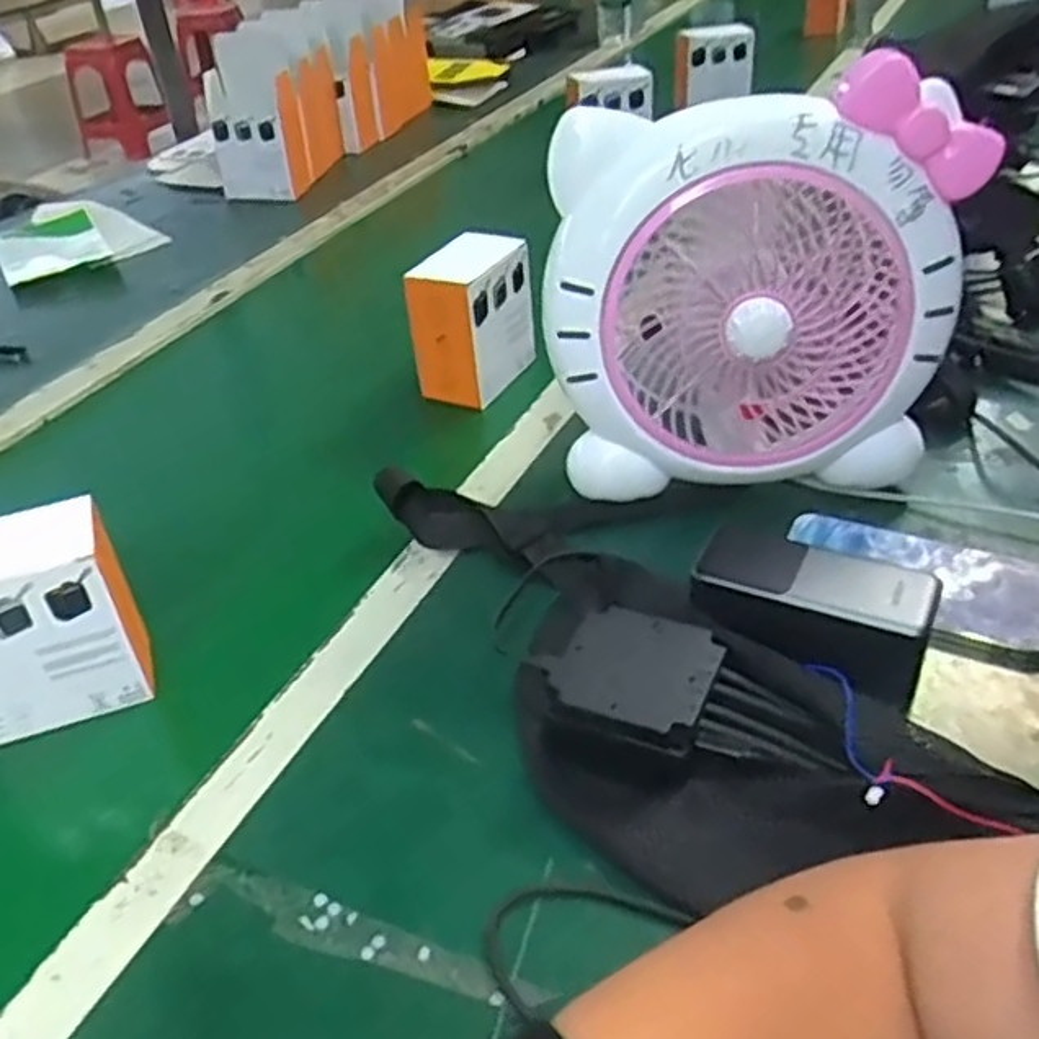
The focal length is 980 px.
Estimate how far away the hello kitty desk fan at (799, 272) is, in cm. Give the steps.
Opposite edges: (547, 154), (1004, 154)
Physical size: about 29.6 cm
Size in the image = 1004 - 547 = 457 px
Depth = focal length * physical size / size in the image = 980 * 29.6 / 457 = 63.5 cm
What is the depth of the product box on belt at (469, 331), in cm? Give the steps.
Opposite edges: (469, 231), (469, 409)
Physical size: about 15.0 cm
Size in the image = 409 - 231 = 178 px
Depth = focal length * physical size / size in the image = 980 * 15.0 / 178 = 82.6 cm
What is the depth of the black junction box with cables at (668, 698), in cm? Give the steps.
Opposite edges: (537, 669), (842, 757)
Physical size: about 16.3 cm
Size in the image = sqrt((842 - 537)^2 + (757 - 669)^2) = 317 px
Depth = focal length * physical size / size in the image = 980 * 16.3 / 317 = 50.4 cm
